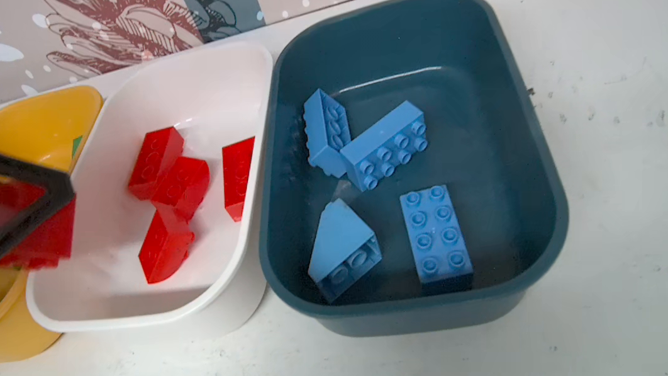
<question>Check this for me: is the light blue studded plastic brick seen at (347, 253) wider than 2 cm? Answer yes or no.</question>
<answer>yes</answer>
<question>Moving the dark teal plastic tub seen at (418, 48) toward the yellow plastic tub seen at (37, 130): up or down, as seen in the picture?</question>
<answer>down</answer>
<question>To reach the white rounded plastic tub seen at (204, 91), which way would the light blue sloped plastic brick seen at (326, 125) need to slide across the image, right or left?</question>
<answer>left</answer>
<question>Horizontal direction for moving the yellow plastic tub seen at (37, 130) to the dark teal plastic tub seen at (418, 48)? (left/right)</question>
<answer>right</answer>
